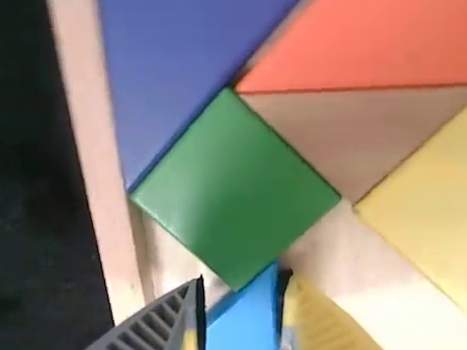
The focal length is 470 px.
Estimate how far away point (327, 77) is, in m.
0.102
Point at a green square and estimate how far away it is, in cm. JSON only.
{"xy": [236, 192], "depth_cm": 11.3}
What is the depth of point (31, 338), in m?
0.142
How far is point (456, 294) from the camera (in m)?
0.115
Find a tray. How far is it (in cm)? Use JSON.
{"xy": [76, 82], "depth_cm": 10.6}
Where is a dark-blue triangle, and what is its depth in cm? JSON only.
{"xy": [187, 41], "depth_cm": 10.3}
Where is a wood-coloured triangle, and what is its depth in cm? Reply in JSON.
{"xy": [363, 134], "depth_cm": 10.6}
